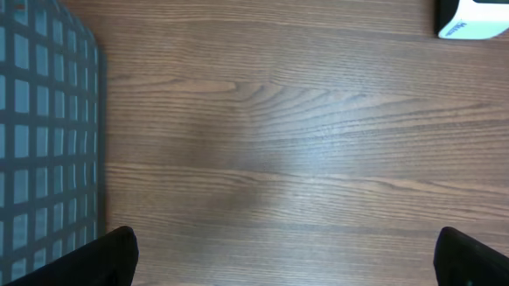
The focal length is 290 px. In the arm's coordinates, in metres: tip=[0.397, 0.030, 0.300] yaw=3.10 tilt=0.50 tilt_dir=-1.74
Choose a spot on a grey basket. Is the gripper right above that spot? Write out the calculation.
Grey basket: at (51, 55)
Going straight down, the gripper lands at: (266, 174)
Offset right in the picture: about -0.205 m
Offset up in the picture: about 0.120 m
Picture right, in the arm's axes = (cos(yaw), sin(yaw)) = (cos(3.10), sin(3.10)) = (-0.999, 0.042)
Picture up, in the arm's axes = (-sin(yaw), cos(yaw)) = (-0.042, -0.999)
Move = offset right * picture right + offset up * picture up = -0.205 * (-0.999, 0.042) + 0.120 * (-0.042, -0.999) = (0.200, -0.128) m
New position = tip + move = (0.397, 0.030) + (0.200, -0.128) = (0.597, -0.098) m
Length of the move = sqrt(0.200^2 + (-0.128)^2) = 0.237 m
Lined up (within 0.02 m)? 0.237 >= 0.02, so no
